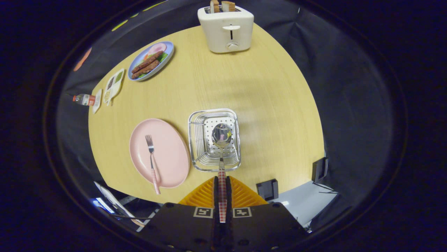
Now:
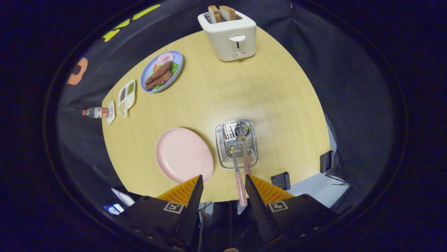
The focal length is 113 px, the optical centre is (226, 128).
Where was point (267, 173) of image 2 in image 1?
[252, 179]
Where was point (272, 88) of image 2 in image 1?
[264, 84]
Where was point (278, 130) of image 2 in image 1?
[267, 131]
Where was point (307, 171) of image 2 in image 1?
[297, 179]
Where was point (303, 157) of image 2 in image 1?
[295, 163]
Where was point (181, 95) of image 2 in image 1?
[164, 85]
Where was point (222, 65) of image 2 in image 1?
[212, 57]
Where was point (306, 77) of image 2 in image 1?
[302, 76]
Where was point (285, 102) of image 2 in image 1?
[277, 99]
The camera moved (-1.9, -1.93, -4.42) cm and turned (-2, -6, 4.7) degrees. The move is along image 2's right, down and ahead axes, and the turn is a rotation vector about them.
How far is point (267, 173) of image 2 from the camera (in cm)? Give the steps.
Match in image 1: (252, 179)
Lens distortion: too large to triangulate
Depth by eye ~ 30.7 cm
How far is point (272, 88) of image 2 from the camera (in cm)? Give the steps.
Match in image 1: (264, 84)
Lens distortion: too large to triangulate
Depth by eye ~ 30.0 cm
